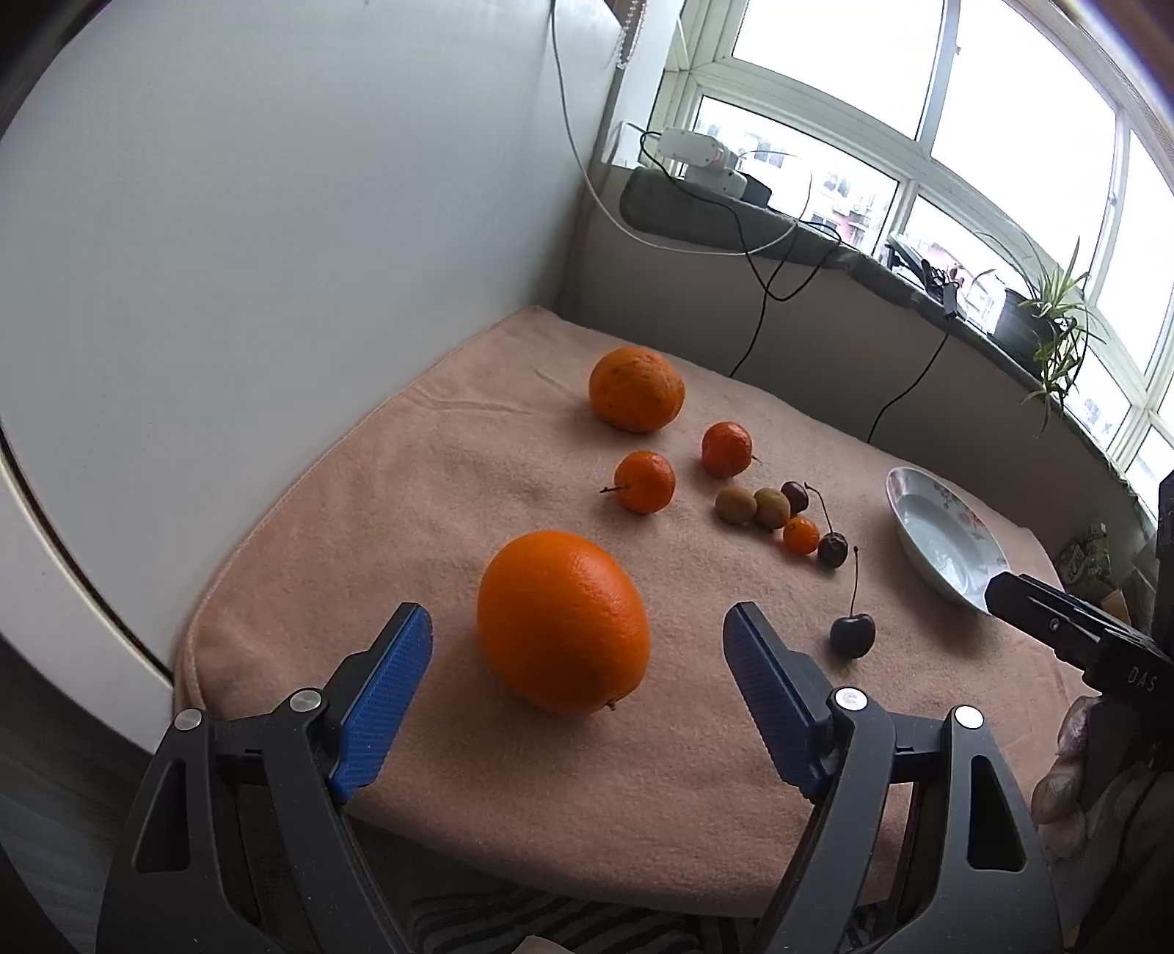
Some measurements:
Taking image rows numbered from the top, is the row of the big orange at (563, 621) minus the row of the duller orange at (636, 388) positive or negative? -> Positive.
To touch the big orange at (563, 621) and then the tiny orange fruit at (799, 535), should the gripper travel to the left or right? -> Right.
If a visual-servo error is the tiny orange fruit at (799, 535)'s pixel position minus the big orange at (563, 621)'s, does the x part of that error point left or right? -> Right.
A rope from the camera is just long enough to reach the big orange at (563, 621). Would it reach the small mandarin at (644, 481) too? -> No.
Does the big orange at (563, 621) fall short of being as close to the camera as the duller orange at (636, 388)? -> No.
